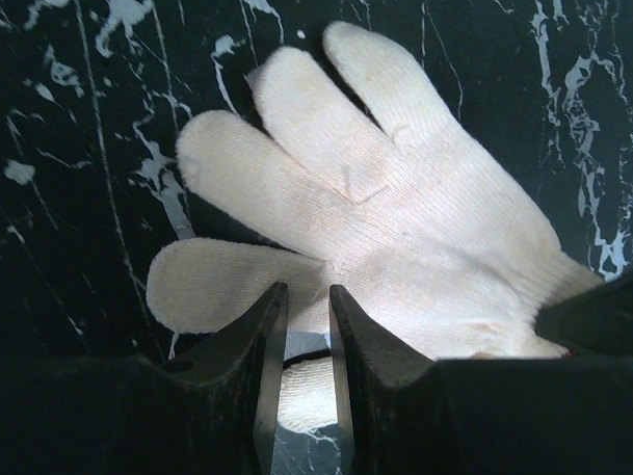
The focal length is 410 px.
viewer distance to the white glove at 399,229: 16.7 centimetres
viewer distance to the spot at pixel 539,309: 19.7 centimetres
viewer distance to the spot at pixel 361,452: 6.4 centimetres
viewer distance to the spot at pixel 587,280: 20.0 centimetres
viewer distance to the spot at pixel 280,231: 14.5 centimetres
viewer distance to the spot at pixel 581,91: 21.9 centimetres
